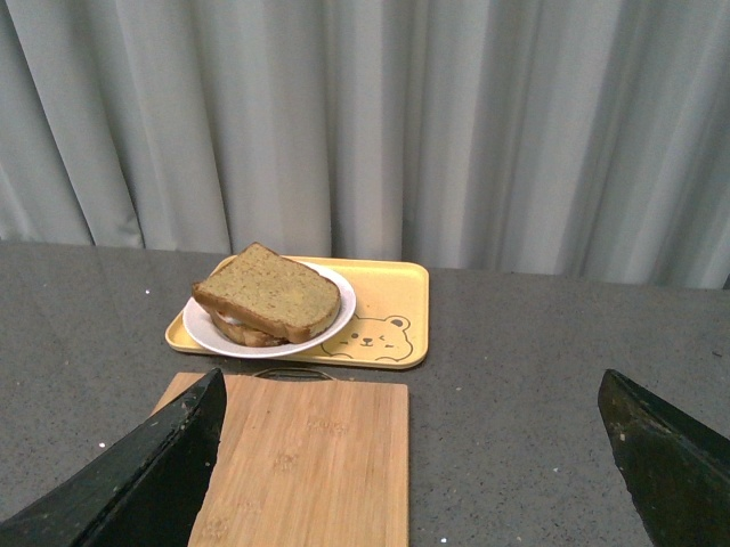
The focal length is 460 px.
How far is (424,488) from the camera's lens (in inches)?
14.93

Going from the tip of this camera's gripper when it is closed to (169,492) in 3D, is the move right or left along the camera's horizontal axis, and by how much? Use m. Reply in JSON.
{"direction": "left", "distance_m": 0.041}

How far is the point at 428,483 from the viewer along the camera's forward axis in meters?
0.38

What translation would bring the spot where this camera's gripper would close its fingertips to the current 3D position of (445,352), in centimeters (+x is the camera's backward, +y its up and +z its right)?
(-43.2, -6.4, 8.6)

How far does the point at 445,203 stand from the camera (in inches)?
26.75

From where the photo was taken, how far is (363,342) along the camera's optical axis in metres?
0.55

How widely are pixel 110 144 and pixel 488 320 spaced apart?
23.99 inches

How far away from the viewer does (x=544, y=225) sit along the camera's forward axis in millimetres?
669

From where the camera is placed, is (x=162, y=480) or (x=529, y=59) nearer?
(x=162, y=480)

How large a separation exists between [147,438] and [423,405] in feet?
1.34

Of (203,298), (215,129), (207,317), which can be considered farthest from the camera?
(215,129)

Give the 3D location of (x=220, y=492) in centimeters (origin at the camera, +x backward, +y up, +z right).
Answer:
(-35.8, -17.0, -11.5)

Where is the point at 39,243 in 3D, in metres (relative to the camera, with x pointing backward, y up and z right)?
(-0.791, 0.063, -0.573)

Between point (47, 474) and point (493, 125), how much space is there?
63.4 centimetres

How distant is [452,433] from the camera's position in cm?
42.8

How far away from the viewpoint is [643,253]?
65.9cm

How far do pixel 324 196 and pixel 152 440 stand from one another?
2.092 ft

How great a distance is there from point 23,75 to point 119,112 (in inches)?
4.87

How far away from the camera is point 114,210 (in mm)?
725

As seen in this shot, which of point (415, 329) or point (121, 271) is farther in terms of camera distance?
point (121, 271)

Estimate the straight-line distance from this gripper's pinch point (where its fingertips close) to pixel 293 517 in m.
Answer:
0.29

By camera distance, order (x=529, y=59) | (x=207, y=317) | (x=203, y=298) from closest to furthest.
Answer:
(x=203, y=298) < (x=207, y=317) < (x=529, y=59)

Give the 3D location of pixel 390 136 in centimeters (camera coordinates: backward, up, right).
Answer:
(-62.2, 19.6, 3.4)

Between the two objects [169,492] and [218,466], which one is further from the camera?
[218,466]

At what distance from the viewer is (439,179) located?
66.8 centimetres

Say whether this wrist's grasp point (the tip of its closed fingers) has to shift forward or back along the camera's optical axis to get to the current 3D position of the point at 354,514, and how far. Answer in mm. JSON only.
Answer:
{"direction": "forward", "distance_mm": 241}

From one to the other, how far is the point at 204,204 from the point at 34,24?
29.6 cm
